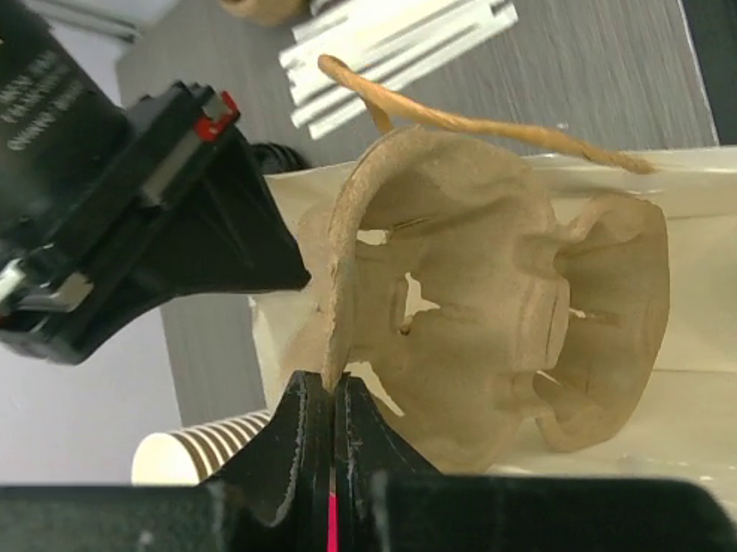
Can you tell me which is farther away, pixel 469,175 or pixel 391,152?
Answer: Pixel 469,175, it's more distant.
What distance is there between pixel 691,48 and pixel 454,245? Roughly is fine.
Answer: Close to 13 inches.
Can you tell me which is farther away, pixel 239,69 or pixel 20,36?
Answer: The more distant is pixel 239,69.
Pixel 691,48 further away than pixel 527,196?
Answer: yes
